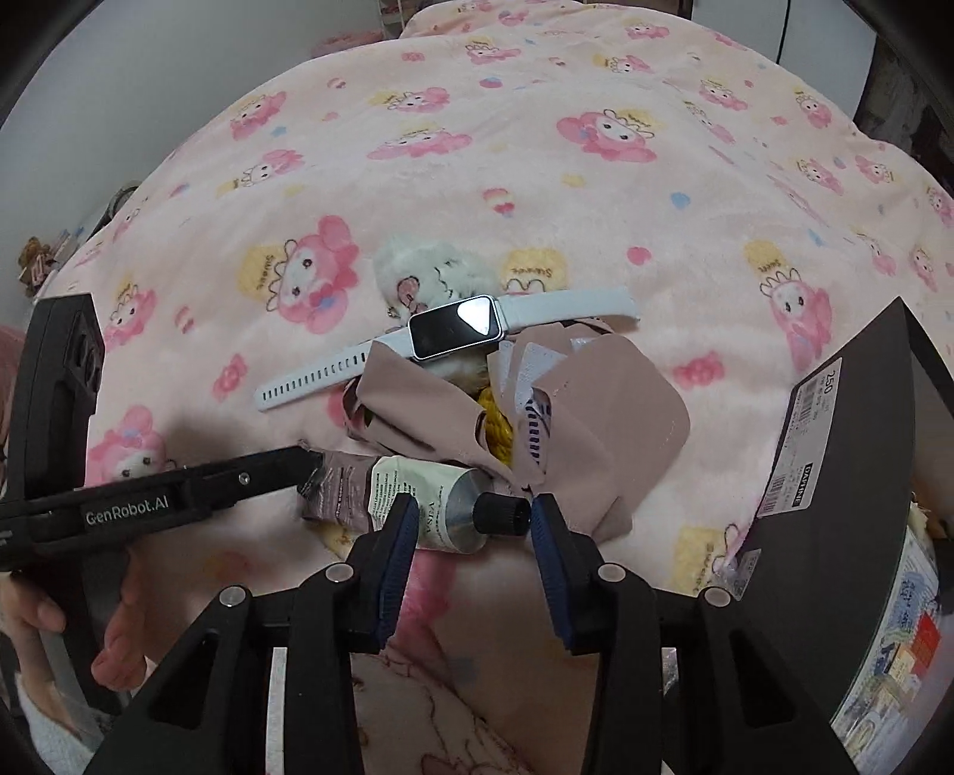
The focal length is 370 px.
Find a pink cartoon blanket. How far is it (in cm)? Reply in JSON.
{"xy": [581, 146], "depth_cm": 24.1}
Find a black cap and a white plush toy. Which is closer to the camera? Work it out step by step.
Black cap: at (498, 515), depth ≈ 11.9 cm
White plush toy: at (418, 273), depth ≈ 19.0 cm
Compare the depths: 11.9 < 19.0
Closer to the camera: black cap
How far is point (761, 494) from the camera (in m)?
0.15
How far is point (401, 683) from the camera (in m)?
0.12
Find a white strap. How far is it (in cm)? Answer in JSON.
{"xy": [346, 364], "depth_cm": 18.9}
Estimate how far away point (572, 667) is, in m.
0.13
